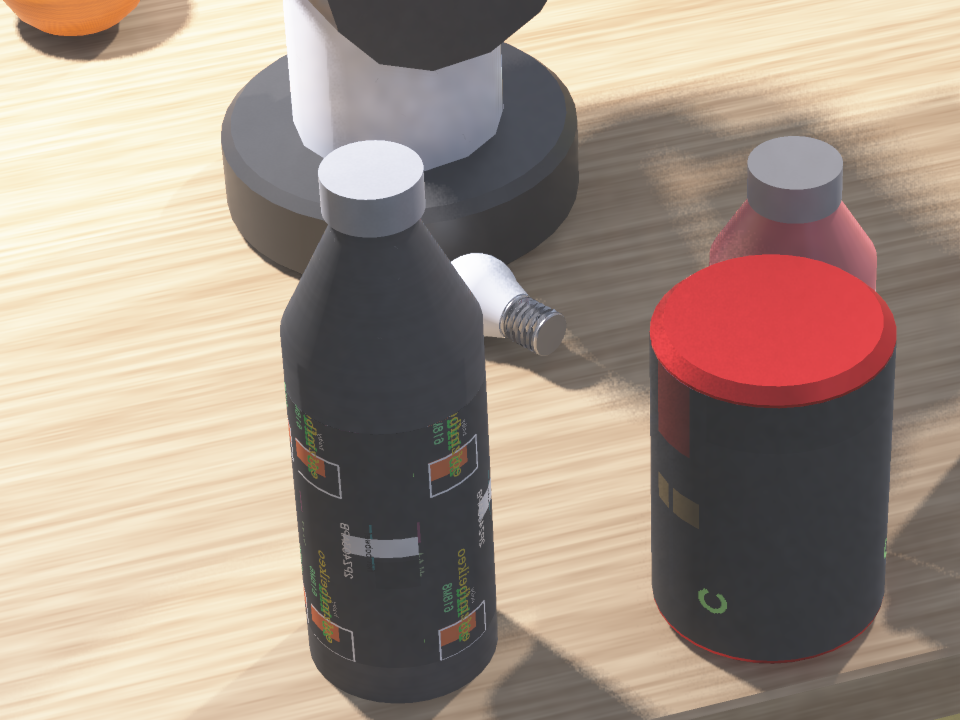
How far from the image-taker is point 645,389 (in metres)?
1.146

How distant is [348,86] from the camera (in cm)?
117.6

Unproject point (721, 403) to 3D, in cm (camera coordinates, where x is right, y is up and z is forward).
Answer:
(7.1, -1.3, 97.0)

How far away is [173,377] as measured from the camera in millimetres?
1161

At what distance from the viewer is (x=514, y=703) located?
102.3cm

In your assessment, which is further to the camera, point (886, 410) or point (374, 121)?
point (374, 121)

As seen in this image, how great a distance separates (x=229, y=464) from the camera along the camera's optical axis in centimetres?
112.2

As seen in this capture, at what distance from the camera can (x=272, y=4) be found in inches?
53.46

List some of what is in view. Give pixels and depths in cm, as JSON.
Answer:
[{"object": "bulb", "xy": [510, 305], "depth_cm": 115.0}, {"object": "bottle", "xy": [389, 440], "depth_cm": 96.2}]

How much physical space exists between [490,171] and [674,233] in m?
0.076

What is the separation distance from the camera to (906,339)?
1.163 metres

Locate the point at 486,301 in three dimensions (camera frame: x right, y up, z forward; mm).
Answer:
(2, 20, 1152)

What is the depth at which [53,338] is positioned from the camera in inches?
46.54

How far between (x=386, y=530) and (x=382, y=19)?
0.726 ft

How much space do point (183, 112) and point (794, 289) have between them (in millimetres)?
369

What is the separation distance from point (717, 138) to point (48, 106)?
0.264m

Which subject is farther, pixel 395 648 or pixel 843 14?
pixel 843 14

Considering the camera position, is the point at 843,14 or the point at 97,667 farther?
the point at 843,14
